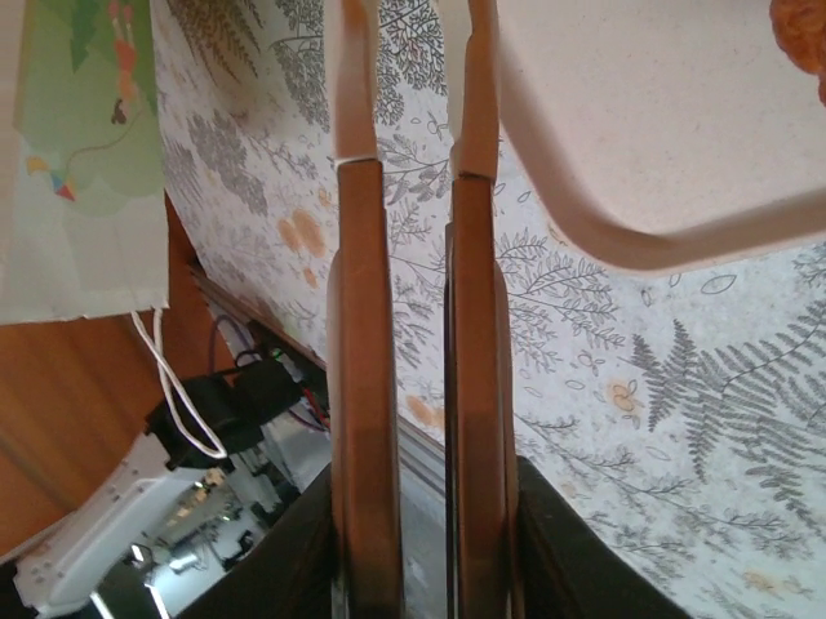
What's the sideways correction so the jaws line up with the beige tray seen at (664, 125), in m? right: 0.069 m
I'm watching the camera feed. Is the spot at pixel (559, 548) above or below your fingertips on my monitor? below
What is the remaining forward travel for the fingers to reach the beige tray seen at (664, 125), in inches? 3.2 in
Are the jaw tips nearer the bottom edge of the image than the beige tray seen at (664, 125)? yes
